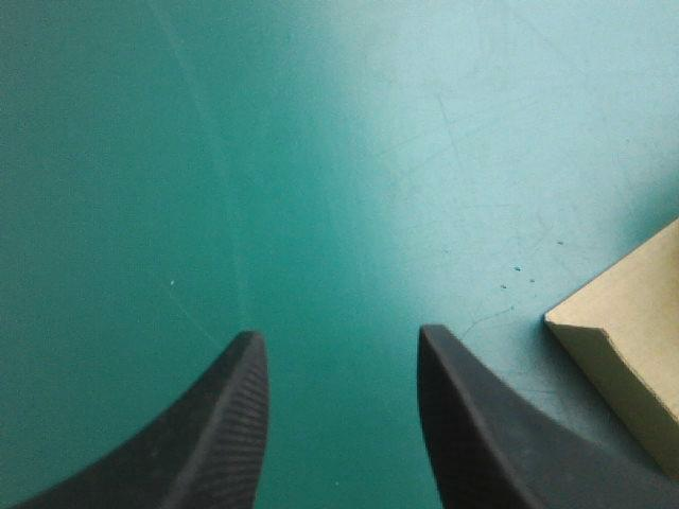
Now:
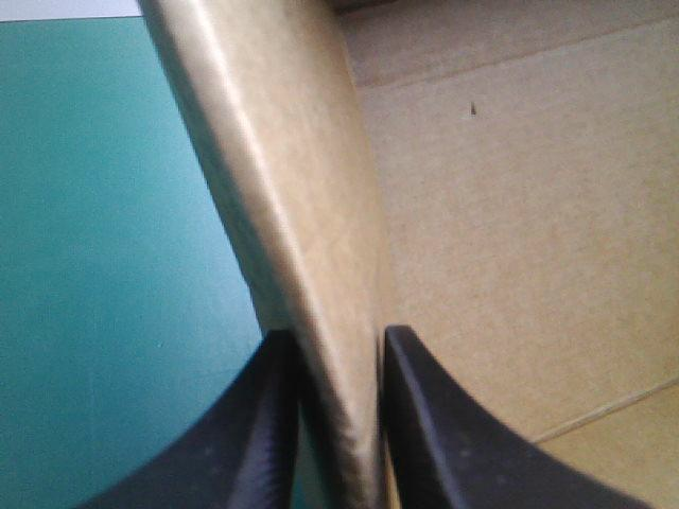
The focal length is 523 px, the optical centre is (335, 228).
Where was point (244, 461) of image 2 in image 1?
on the gripper
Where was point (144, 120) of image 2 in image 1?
out of view
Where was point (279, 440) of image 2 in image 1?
on the gripper
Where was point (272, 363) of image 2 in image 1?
on the gripper
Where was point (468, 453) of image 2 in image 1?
on the gripper
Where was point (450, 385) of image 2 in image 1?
on the gripper
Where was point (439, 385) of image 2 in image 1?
on the gripper
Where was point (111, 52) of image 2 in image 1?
out of view
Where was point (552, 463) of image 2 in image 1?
on the gripper
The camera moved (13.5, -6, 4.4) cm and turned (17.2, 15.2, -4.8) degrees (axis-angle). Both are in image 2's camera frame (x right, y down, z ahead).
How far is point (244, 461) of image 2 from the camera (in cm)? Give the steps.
Match in image 1: it moves with the camera, so can't triangulate
Estimated depth ≈ 6.9 cm
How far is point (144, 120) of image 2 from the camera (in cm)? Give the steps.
Match in image 1: out of view, so can't triangulate
Estimated depth ≈ 40.8 cm
